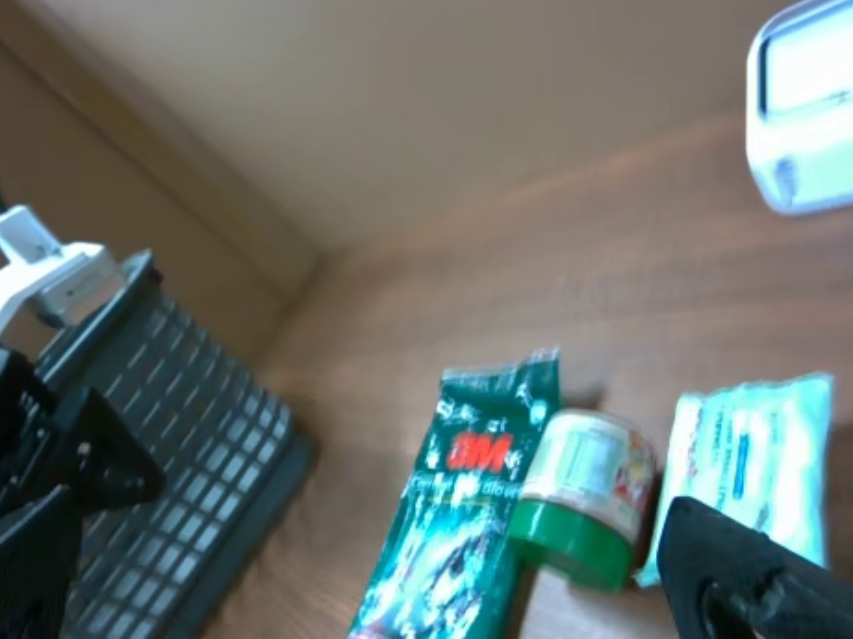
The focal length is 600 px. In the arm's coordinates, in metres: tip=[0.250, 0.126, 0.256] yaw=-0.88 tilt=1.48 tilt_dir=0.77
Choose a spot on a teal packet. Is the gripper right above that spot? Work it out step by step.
Teal packet: pixel (447, 567)
Spot straight below the gripper: below the image
Offset right in the image ≈ -0.151 m
Offset up in the image ≈ 0.192 m
Image right, in the arm's axes = (cos(yaw), sin(yaw)) = (cos(-0.88), sin(-0.88)) = (0.637, -0.771)
Image up, in the arm's axes = (-sin(yaw), cos(yaw)) = (0.771, 0.637)
Move = offset right × image right + offset up × image up = -0.151 × (0.637, -0.771) + 0.192 × (0.771, 0.637) = (0.052, 0.239) m
New position = tip + move = (0.250, 0.126) + (0.052, 0.239) = (0.302, 0.365) m
Length of the move = √(0.052² + 0.239²) = 0.245 m
Lined up (within 0.02 m)? 0.245 ≥ 0.02, so no
